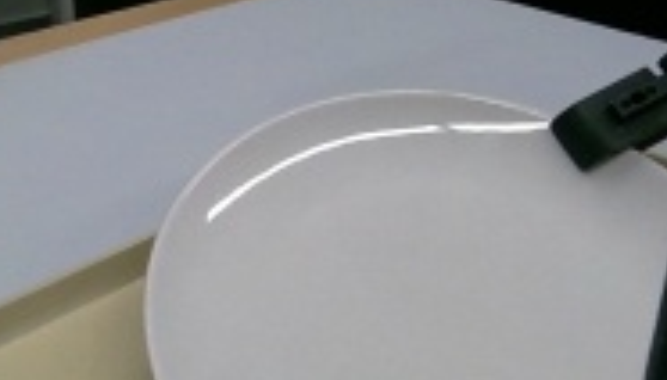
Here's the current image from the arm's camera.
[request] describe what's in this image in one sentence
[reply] A dark gripper finger is at the edge of a plain pale grey plate, with a light-coloured tabletop behind it.
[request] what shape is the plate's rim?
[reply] The rim is round.
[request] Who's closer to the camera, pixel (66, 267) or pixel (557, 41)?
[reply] pixel (66, 267)
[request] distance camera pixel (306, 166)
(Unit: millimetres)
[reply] 308
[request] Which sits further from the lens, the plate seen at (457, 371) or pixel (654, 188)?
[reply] pixel (654, 188)
